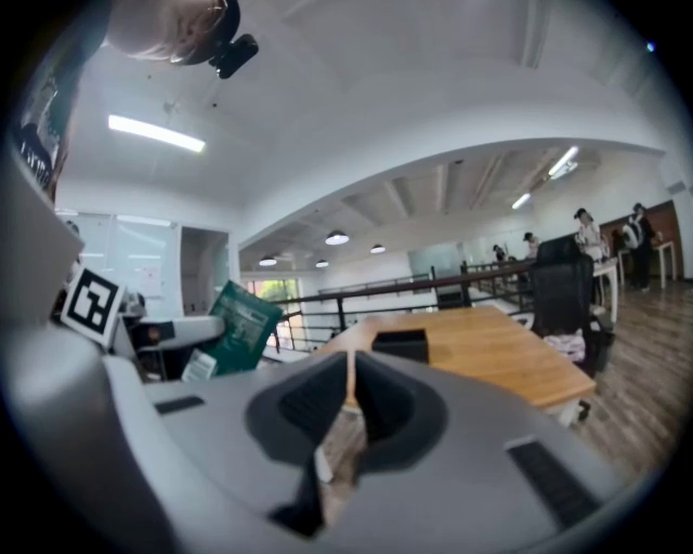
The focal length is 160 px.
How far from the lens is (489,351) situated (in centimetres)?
45.2

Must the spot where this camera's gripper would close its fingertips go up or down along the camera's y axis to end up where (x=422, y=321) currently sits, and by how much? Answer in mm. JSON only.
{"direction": "down", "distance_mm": 264}

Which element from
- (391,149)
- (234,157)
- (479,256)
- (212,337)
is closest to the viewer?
(212,337)

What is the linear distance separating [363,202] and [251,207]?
3456 millimetres

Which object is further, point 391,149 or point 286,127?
point 286,127

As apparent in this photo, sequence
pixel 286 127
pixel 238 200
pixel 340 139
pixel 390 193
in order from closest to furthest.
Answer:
pixel 340 139 < pixel 286 127 < pixel 238 200 < pixel 390 193

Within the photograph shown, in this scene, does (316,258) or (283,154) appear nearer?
(283,154)

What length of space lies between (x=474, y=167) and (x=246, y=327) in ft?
17.512

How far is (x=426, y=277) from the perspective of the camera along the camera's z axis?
6397 mm

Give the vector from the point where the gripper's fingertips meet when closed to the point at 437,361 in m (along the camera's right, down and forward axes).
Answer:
(0.312, 0.262, 0.387)

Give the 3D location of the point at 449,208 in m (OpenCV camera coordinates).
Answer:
(3.913, -2.561, 5.664)

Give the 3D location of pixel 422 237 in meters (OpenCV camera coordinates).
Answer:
(2.926, -1.441, 6.288)

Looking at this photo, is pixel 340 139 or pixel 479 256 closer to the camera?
pixel 340 139

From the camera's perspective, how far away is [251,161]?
253.5cm

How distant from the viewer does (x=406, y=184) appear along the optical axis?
4298mm

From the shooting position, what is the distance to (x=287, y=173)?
7.228 ft

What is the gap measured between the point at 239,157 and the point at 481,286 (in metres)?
7.113

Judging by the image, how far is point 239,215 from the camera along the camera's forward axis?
9.281 ft

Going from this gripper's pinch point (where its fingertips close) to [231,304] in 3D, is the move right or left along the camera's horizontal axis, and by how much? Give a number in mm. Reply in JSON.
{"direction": "left", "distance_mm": 143}

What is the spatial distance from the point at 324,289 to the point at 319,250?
1979mm

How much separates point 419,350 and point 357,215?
5.818 metres

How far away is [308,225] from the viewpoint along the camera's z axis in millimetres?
5968

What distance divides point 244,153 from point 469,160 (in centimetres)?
494.1

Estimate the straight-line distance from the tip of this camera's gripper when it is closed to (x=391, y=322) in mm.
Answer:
1073

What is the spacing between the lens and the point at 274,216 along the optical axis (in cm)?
226.1

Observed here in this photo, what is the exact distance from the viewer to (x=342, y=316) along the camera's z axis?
179.6cm

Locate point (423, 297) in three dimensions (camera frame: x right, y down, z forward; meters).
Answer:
(2.872, 0.966, 6.106)
